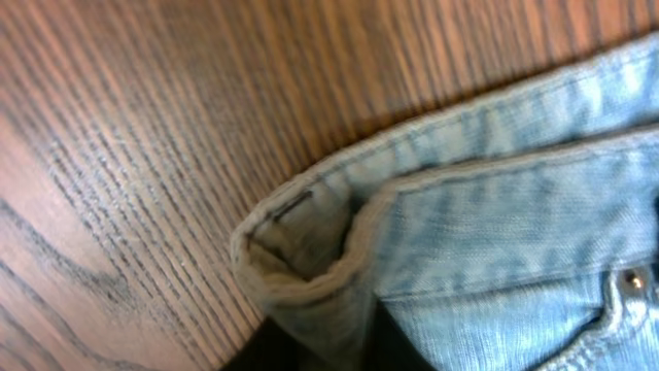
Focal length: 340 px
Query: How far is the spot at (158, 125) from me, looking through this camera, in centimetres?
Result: 8.1 centimeters
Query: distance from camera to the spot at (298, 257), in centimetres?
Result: 8.7 centimeters
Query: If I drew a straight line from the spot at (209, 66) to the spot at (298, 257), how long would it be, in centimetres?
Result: 5.2 centimeters
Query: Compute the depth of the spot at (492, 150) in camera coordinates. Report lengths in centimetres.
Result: 8.6 centimeters
